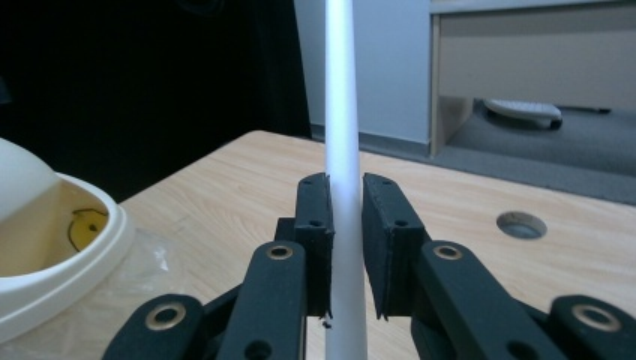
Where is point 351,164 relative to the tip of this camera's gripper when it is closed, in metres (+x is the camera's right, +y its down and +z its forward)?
(0.001, -0.011, -0.018)

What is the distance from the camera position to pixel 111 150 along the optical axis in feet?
4.407

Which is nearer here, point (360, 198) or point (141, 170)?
point (360, 198)

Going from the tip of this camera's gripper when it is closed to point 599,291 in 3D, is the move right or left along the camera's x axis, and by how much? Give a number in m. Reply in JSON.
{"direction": "right", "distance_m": 0.239}

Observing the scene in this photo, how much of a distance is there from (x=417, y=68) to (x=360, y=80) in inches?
11.98

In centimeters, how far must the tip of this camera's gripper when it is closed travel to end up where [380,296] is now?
4.1

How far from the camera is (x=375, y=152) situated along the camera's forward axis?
69.35 inches

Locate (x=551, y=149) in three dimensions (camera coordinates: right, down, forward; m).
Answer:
(1.099, -0.143, 1.521)

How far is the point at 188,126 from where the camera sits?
63.69 inches

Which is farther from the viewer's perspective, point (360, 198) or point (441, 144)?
point (441, 144)

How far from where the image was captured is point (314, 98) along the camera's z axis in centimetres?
188.2

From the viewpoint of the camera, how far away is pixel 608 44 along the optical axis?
1062 mm

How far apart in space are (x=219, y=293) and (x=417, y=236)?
0.328 meters

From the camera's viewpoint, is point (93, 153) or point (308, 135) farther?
point (308, 135)

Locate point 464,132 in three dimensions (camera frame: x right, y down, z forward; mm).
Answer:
(808, -258, 1790)

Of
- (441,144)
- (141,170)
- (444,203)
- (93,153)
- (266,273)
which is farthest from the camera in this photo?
(441,144)

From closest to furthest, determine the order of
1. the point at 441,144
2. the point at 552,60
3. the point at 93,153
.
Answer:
the point at 552,60 < the point at 93,153 < the point at 441,144

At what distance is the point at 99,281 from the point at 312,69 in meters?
1.714

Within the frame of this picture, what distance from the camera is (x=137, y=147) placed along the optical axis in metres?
1.429

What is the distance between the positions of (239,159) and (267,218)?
0.690ft

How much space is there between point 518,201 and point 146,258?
412mm

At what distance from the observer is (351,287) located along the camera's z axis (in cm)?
8.6

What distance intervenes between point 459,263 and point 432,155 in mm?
1673

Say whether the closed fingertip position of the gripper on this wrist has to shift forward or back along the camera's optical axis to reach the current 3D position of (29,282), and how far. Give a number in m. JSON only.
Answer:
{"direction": "forward", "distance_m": 0.076}

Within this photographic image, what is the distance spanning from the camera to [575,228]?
35.0 centimetres

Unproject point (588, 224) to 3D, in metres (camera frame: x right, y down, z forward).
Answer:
(0.296, 0.049, 0.352)

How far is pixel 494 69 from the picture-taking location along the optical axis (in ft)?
4.300
